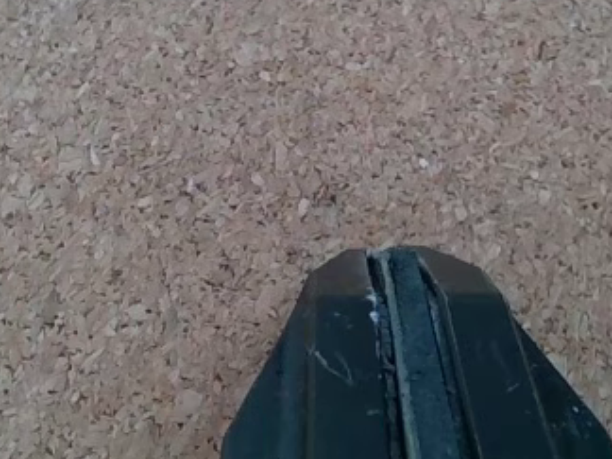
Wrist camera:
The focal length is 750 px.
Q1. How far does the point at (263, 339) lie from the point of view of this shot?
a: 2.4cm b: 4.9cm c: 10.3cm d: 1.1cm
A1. c

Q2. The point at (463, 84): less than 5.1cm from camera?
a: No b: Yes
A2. a

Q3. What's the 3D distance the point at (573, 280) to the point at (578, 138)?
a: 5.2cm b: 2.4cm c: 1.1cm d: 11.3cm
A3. b

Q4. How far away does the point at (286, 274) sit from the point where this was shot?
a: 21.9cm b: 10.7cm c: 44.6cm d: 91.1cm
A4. b

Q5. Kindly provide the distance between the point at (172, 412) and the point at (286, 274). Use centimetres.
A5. 2.4cm

